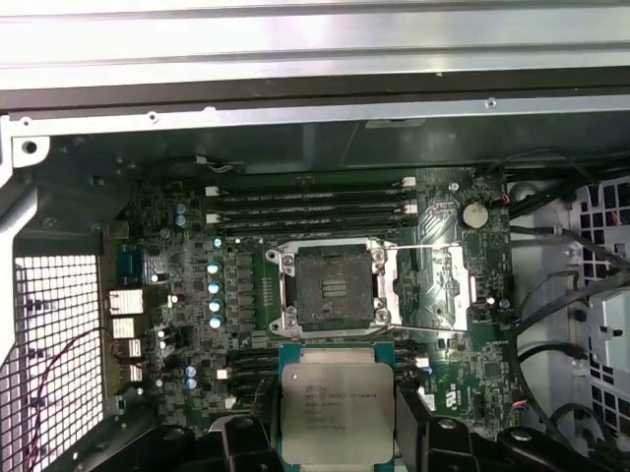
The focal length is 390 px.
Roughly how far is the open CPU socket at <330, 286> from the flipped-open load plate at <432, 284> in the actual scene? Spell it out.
eight centimetres
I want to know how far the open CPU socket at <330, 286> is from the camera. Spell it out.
thirty centimetres
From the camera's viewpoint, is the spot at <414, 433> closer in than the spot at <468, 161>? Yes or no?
yes
